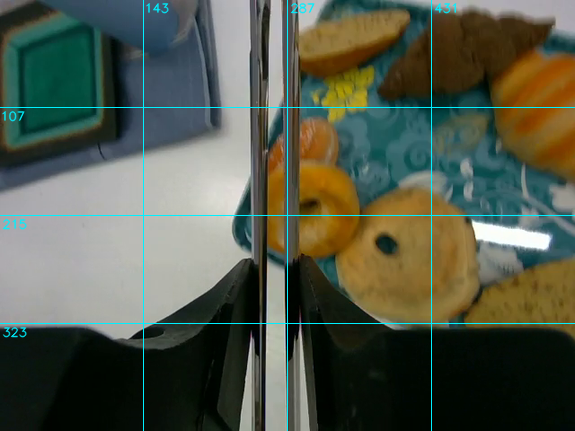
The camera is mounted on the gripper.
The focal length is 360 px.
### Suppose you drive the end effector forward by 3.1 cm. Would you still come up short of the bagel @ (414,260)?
Yes.

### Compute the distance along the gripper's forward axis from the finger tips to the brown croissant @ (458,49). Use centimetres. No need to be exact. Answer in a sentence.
The remaining forward travel before the fingers are even with the brown croissant @ (458,49) is 17 cm.

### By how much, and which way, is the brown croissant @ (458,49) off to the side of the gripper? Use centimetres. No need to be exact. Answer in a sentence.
The arm's lateral step to align the jaws with the brown croissant @ (458,49) is 13 cm right.

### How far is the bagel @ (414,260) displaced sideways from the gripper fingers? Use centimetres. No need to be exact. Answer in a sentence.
I need to move sideways to line up with the bagel @ (414,260), and the move is 10 cm right.

